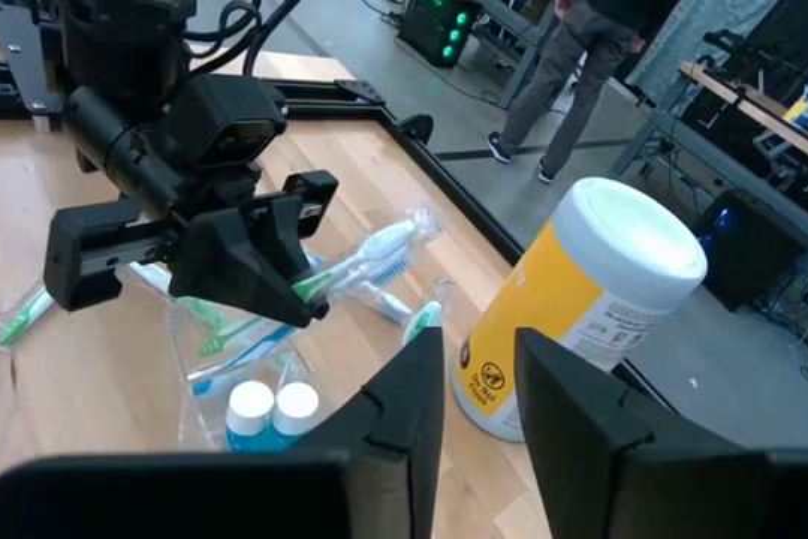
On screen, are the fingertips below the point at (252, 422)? No.
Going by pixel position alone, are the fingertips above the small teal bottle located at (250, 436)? Yes.
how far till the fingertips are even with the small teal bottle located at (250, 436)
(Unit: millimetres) 120 millimetres more.
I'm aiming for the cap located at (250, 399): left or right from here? Left, I think.
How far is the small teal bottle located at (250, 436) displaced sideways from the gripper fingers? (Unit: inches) It comes to 4.5 inches left.
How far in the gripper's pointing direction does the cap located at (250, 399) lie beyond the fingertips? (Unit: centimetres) 12.3 centimetres from the fingertips.
